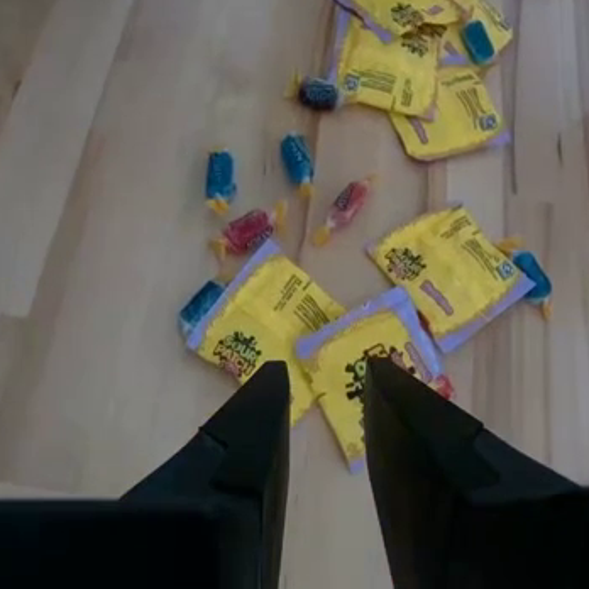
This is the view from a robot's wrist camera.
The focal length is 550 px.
In image terms, is the needed movement of the Sour Patch packet at (378, 332) to the left or to the right to align it with the gripper?
=> left
In the photo, does the Sour Patch packet at (378, 332) lie right or left of the yellow packet at (273, 308)?
=> right
